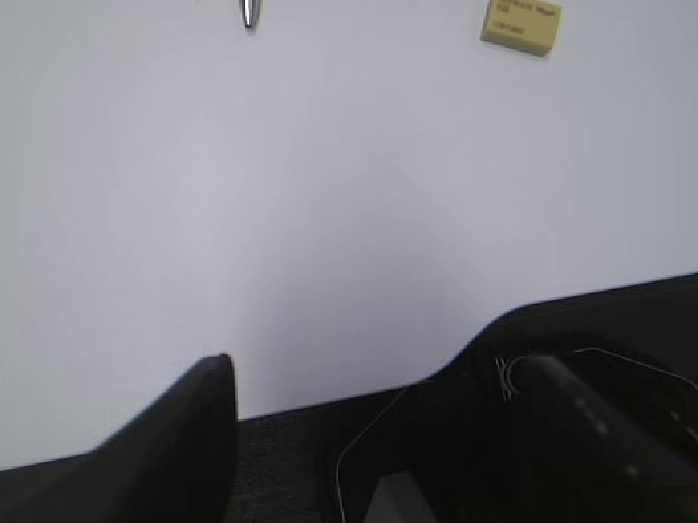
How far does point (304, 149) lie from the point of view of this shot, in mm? 289 millimetres
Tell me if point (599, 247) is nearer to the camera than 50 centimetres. Yes
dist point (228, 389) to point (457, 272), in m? 0.189 metres
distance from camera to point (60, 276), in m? 0.276 metres
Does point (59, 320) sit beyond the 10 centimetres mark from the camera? Yes
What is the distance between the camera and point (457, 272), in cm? 28.9 centimetres
